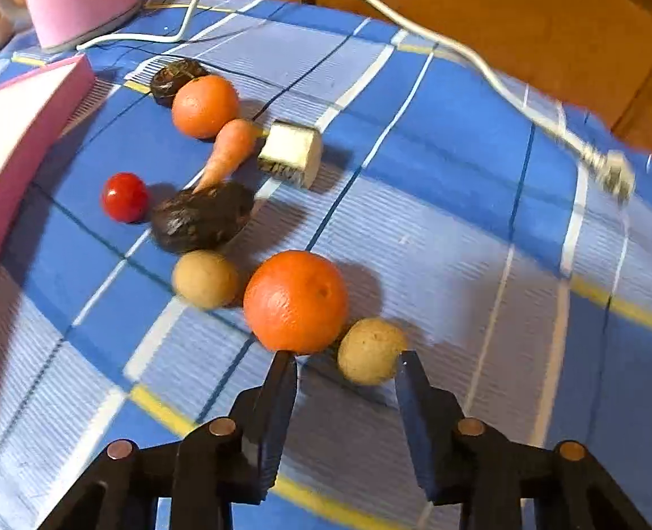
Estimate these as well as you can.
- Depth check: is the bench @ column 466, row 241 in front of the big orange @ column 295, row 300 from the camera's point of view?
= nope
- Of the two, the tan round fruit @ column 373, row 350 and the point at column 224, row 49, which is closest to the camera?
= tan round fruit @ column 373, row 350
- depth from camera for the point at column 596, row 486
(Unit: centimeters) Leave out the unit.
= 4.5
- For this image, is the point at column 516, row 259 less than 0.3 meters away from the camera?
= yep
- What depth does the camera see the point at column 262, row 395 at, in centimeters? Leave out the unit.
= 8.7
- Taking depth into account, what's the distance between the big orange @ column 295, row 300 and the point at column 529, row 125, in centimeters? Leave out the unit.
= 20.5
